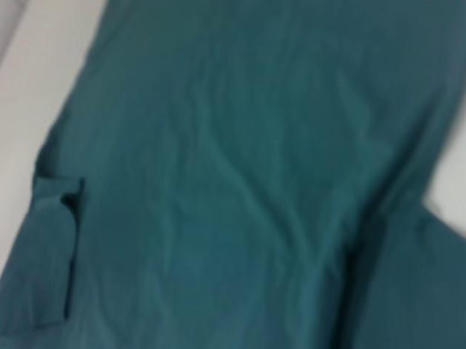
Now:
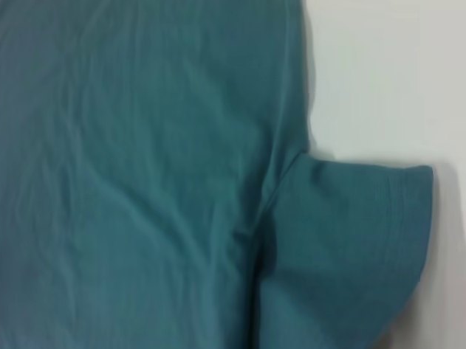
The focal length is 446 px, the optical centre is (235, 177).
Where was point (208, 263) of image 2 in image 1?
[315, 264]
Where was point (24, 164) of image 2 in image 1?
[145, 121]
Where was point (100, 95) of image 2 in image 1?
[235, 81]
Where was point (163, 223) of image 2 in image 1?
[275, 214]
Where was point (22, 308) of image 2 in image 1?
[118, 247]
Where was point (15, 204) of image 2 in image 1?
[129, 155]
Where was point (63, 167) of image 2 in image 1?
[184, 135]
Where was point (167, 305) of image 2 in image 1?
[264, 287]
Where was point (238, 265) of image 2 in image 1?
[345, 274]
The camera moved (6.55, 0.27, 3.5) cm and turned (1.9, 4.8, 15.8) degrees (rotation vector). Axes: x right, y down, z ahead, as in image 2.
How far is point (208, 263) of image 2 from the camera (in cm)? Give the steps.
Match in image 1: (315, 264)
Lens distortion: small
Without the rotation = (315, 264) rotated by (-1.9, -4.8, -15.8) degrees = (300, 258)
Parallax in x = 300 - 208 = 92 px
Pixels from centre = 300 - 235 = 65 px
Depth = (focal length × move right - pixels from centre × move ahead) / parallax = (446 × 6.55 - 65 × 3.5) / 92 = (2921.3 - 227.5) / 92 = 2693.8 / 92 = 29.3 cm
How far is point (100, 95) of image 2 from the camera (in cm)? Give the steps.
Match in image 1: (235, 81)
Lens distortion: small
Without the rotation = (235, 81) rotated by (-1.9, -4.8, -15.8) degrees = (174, 104)
Parallax in x = 174 - 100 = 74 px
Pixels from centre = 174 - 235 = -61 px
Depth = (focal length × move right - pixels from centre × move ahead) / parallax = (446 × 6.55 - (-61) × 3.5) / 74 = (2921.3 - (-213.5)) / 74 = 3134.8 / 74 = 42.4 cm
